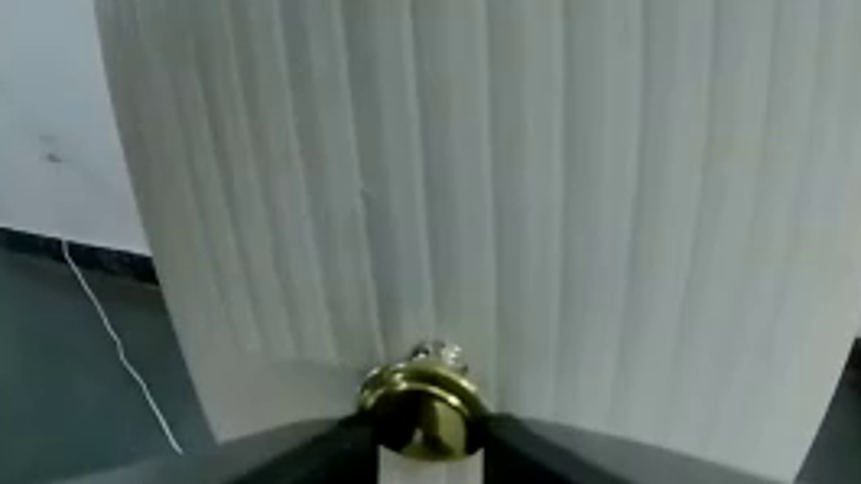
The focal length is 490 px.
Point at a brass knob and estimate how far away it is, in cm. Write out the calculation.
Position in the image: (424, 401)
Edges: (400, 361), (449, 460)
Size in pixels = sqrt((449 - 400)**2 + (460 - 361)**2) = 110 px
Actual size ~ 2.1 cm
Depth = focal length * actual size / size in pixels = 490 * 2.1 / 110 = 9.4 cm
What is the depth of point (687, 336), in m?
0.090
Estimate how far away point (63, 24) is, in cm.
108.1
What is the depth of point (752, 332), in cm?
9.0
